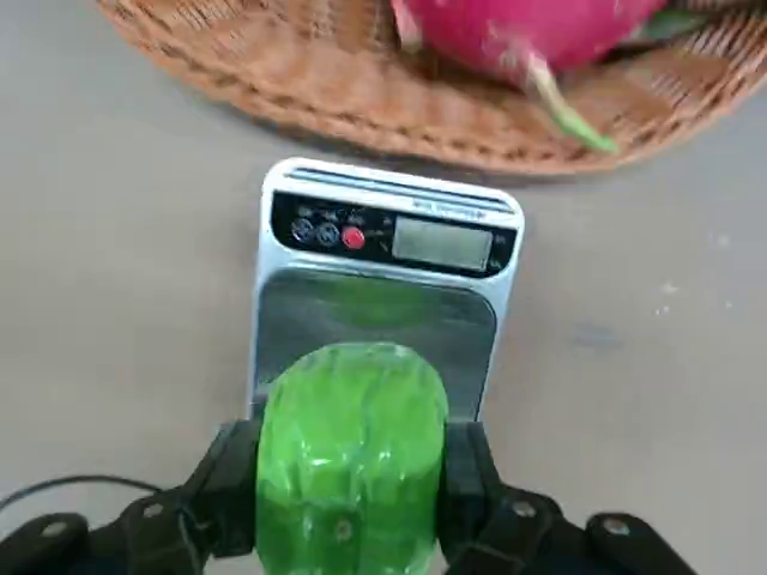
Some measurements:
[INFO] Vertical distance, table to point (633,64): 1 inch
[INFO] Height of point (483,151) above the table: 2 inches
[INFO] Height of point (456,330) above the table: 1 inch
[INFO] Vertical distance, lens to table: 11 inches
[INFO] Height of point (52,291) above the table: 0 inches
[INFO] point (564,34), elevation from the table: 4 inches
